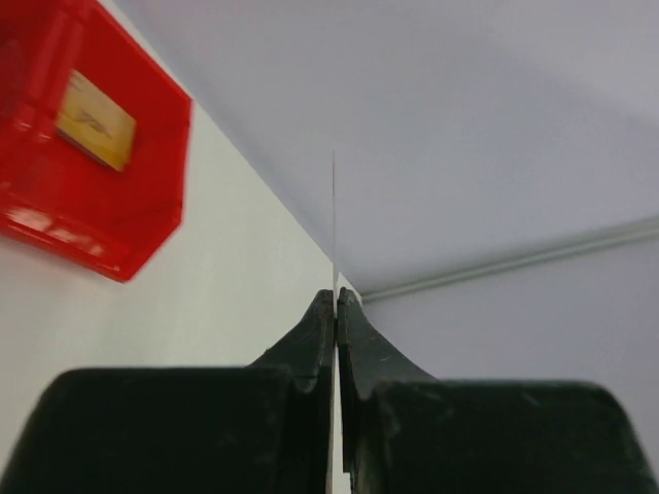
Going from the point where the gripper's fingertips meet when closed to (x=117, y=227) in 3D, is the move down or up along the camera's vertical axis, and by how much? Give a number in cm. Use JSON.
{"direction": "up", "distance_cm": 3.5}

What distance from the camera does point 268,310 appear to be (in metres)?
0.567

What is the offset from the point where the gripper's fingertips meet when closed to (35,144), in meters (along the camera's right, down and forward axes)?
(-0.171, -0.078, 0.077)

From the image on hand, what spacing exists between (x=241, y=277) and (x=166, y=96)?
0.791 feet

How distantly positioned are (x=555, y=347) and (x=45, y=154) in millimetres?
901

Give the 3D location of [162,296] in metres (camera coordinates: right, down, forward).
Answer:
(-0.166, 0.047, 0.385)

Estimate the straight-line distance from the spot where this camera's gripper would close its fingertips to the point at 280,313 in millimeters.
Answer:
465

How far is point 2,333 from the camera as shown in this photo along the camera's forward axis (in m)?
0.250

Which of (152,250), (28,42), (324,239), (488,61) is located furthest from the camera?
(324,239)

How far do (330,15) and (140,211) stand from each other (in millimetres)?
329

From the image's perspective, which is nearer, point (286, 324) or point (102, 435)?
point (102, 435)

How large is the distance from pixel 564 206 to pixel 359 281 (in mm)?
492

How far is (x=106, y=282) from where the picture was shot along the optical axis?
1.087ft

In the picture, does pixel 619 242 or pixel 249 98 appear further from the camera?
pixel 619 242

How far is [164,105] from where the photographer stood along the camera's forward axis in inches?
14.62

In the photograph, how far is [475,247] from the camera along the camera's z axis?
917 millimetres

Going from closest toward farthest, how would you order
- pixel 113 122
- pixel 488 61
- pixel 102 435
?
pixel 102 435 < pixel 113 122 < pixel 488 61

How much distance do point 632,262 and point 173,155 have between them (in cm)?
91.9

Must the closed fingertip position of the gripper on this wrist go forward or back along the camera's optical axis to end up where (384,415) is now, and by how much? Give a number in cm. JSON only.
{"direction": "back", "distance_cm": 11.6}

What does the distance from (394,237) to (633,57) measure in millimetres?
496

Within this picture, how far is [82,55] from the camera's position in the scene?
0.326 meters

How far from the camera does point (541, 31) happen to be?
19.83 inches

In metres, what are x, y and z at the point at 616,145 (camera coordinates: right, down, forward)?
(0.472, -0.171, 0.667)

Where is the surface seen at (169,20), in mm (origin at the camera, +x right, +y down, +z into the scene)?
(-198, -273, 476)

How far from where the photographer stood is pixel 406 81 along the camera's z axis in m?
0.559

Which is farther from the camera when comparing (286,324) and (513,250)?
(513,250)

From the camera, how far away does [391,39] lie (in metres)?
0.507
